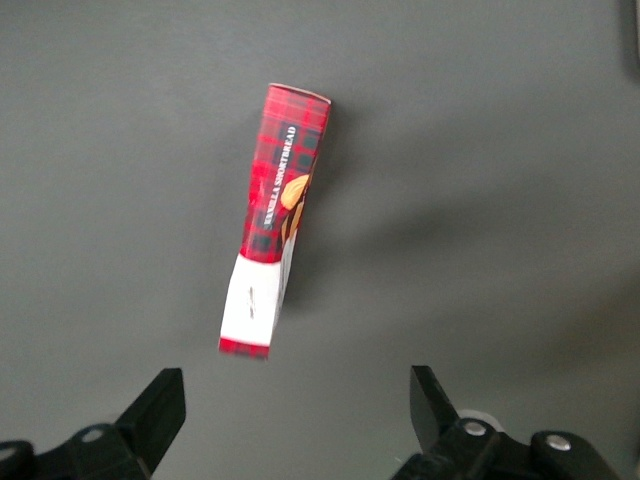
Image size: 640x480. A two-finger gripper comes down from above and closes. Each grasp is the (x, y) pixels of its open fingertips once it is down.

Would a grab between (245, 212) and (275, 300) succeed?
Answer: No

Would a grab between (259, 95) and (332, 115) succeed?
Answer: No

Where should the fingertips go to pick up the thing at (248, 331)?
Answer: [[234, 220], [302, 236]]

